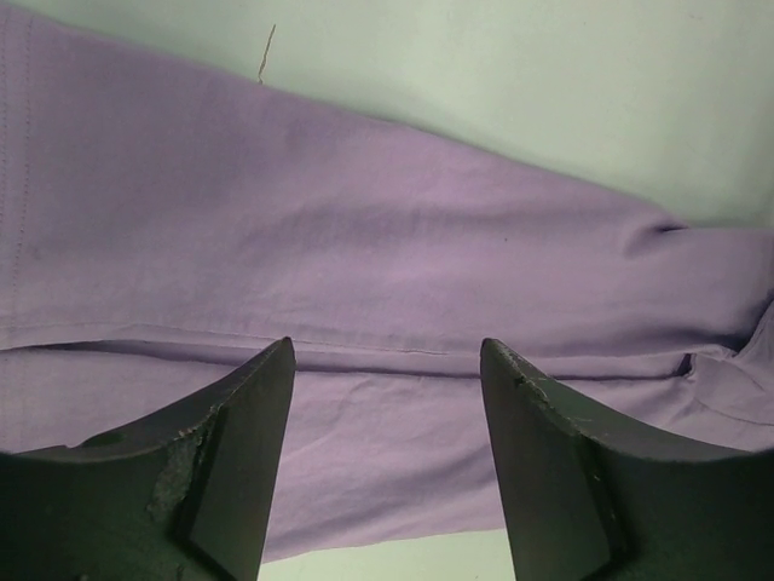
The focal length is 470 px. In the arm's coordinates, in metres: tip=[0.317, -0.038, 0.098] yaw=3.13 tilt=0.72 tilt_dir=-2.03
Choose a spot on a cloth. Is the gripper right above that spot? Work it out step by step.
Cloth: at (197, 214)
Going straight down, the gripper lands at: (324, 292)
Error right in the picture ~ -0.053 m
Error up in the picture ~ 0.038 m
Picture right, in the arm's axes = (cos(yaw), sin(yaw)) = (cos(3.13), sin(3.13)) = (-1.000, 0.012)
Picture up, in the arm's axes = (-sin(yaw), cos(yaw)) = (-0.012, -1.000)
Move = error right * picture right + error up * picture up = -0.053 * (-1.000, 0.012) + 0.038 * (-0.012, -1.000) = (0.053, -0.039) m
Goal = tip + move = (0.317, -0.038) + (0.053, -0.039) = (0.370, -0.077) m
Length of the move = sqrt(0.053**2 + (-0.039)**2) = 0.066 m
Lined up (within 0.02 m)? 0.066 >= 0.02, so no
